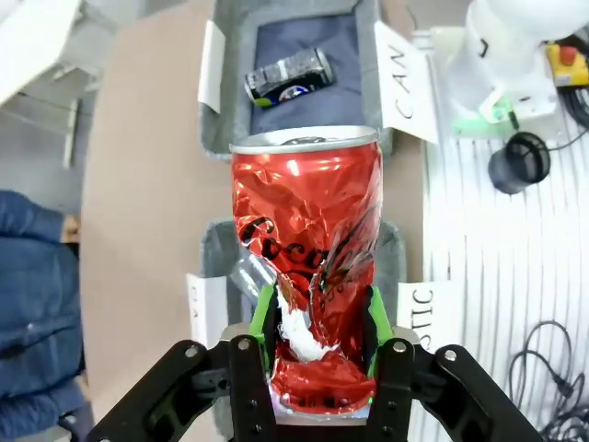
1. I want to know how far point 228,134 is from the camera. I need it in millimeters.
442
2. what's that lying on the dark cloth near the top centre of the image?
It's a black drinks can lying on its side.
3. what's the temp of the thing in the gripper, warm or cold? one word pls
Can't tell.
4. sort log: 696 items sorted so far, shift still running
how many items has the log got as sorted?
The log says 696 items have been sorted so far.
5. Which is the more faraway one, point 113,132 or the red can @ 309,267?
point 113,132
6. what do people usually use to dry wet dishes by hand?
A dish towel.
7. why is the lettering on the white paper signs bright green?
It's black, not green.
